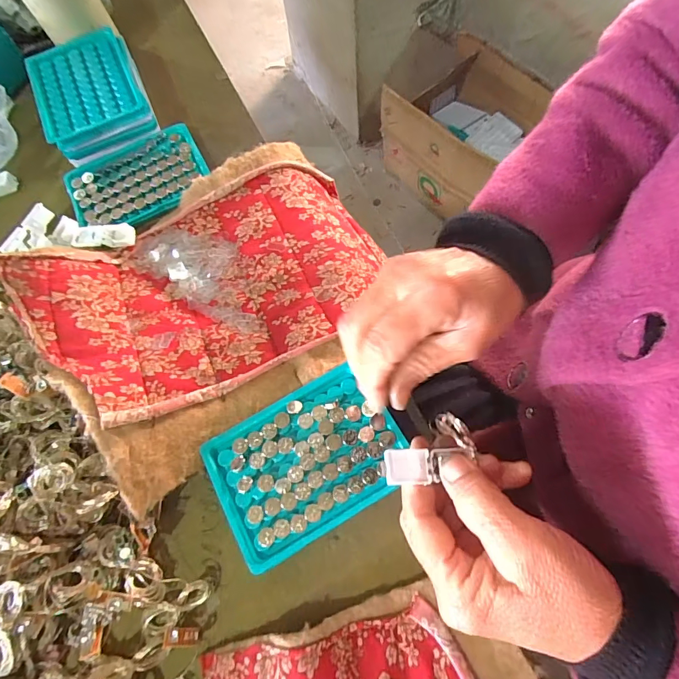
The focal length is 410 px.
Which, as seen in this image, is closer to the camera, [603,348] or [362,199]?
[603,348]

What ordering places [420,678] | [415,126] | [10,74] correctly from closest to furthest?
[420,678]
[10,74]
[415,126]

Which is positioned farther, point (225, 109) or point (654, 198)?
point (225, 109)

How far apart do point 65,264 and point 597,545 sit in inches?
17.99

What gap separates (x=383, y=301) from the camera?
238mm

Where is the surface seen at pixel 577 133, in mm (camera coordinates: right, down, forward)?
(152, -132, 260)

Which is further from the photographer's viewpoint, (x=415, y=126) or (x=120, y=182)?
(x=415, y=126)

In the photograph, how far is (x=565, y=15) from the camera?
821 millimetres

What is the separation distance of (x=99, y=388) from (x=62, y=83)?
348 mm

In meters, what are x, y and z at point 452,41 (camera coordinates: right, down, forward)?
(0.305, -0.801, 1.093)

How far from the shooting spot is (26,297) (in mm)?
312

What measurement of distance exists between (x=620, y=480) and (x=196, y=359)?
29.3 centimetres

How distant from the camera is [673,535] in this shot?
19.7 centimetres

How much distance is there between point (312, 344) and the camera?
1.052ft

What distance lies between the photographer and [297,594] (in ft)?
0.908

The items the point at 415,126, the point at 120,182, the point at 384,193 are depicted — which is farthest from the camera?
the point at 384,193

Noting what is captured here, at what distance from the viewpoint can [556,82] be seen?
883 mm

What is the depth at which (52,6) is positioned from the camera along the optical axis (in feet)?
1.357

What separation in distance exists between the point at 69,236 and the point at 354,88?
110.3 centimetres

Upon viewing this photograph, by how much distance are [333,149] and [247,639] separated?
135.2 cm

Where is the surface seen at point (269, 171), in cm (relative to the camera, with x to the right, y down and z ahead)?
(-6.7, -16.1, 38.9)

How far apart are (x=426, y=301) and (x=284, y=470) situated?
161 mm

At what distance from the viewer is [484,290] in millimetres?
227
